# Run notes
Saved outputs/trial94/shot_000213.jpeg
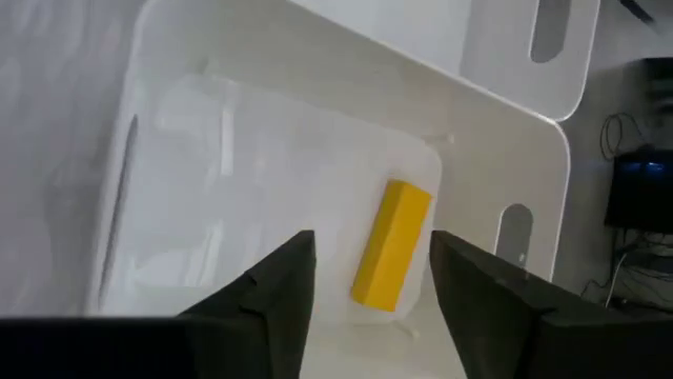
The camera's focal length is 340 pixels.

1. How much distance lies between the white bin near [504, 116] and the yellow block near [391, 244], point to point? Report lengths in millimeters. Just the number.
93
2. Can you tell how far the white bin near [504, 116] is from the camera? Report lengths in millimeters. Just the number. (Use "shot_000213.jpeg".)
159
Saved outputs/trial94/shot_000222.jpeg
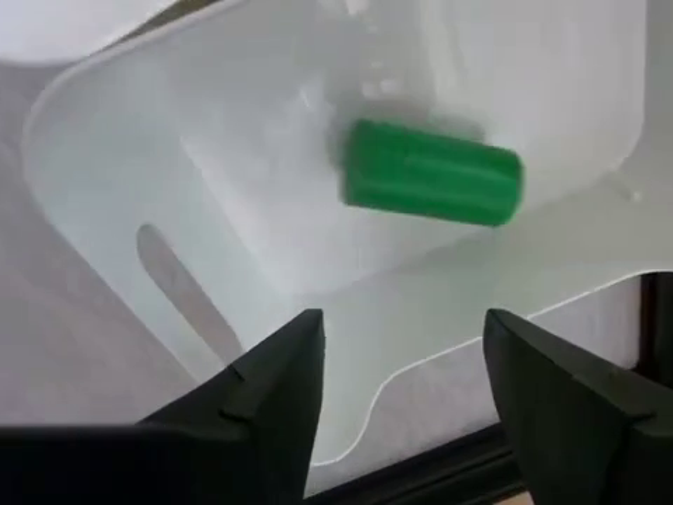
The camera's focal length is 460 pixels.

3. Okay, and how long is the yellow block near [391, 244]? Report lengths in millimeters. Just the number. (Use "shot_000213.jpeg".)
78
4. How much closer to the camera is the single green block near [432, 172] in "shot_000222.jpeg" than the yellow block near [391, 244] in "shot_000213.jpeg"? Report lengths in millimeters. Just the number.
38
